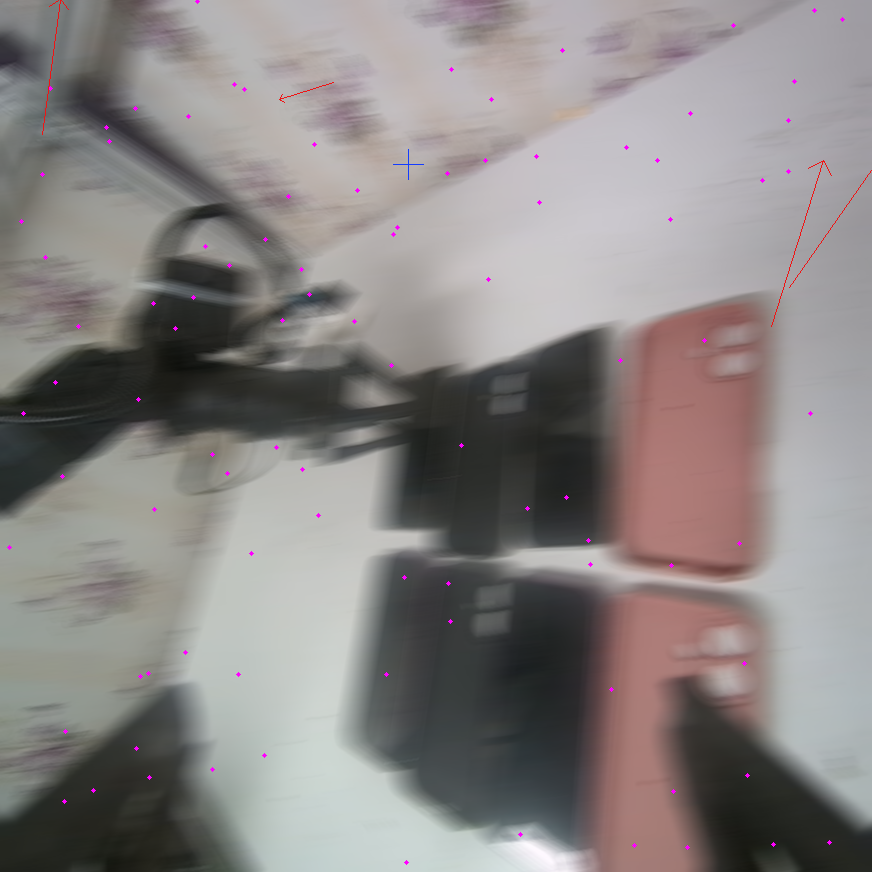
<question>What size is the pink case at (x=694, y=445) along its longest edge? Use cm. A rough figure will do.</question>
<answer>About 16 cm</answer>
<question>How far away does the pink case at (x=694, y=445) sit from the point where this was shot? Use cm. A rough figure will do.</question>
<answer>About 29 cm</answer>
